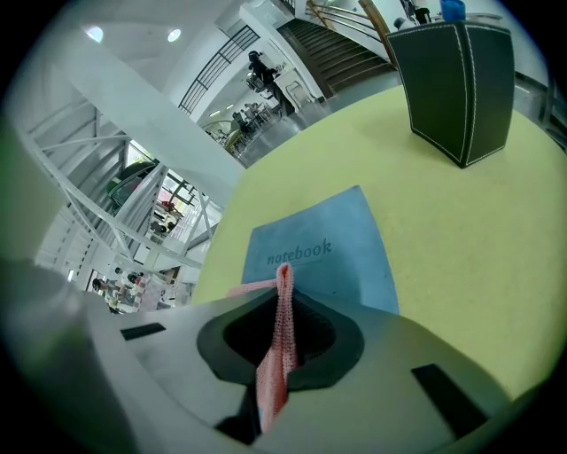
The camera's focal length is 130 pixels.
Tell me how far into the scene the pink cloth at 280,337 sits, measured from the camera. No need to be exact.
approx. 8 cm

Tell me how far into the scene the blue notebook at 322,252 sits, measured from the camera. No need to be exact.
approx. 11 cm

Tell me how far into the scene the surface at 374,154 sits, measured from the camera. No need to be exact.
approx. 13 cm

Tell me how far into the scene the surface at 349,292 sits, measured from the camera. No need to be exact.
approx. 8 cm

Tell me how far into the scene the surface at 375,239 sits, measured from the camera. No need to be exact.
approx. 8 cm

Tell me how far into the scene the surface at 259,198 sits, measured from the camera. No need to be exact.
approx. 25 cm

